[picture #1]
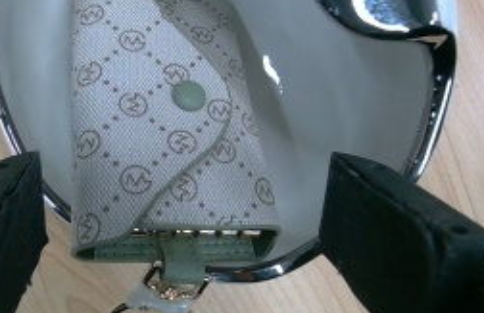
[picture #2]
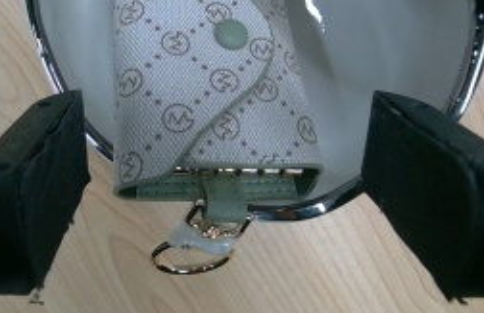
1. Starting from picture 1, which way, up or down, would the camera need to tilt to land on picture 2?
down
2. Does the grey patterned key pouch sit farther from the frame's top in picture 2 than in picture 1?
no
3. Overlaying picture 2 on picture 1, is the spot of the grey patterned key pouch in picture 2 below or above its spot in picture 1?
above
